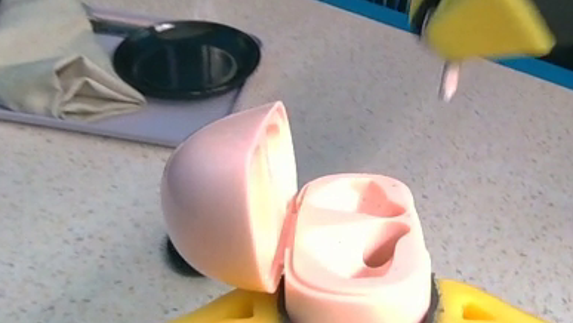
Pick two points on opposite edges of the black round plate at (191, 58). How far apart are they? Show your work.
Actual size ≈ 14.7 cm
Opposite edges: (113, 60), (259, 60)
Size in pixels = 259 - 113 = 146 px
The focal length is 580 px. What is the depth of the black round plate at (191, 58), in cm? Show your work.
Depth = focal length · actual size / size in pixels = 580 · 14.7 / 146 = 58.4 cm
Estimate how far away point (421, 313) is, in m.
0.075
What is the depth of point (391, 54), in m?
0.713
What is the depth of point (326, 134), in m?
0.558
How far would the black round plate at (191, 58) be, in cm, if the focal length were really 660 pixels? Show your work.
Depth = focal length · actual size / size in pixels = 660 · 14.7 / 146 = 66.5 cm
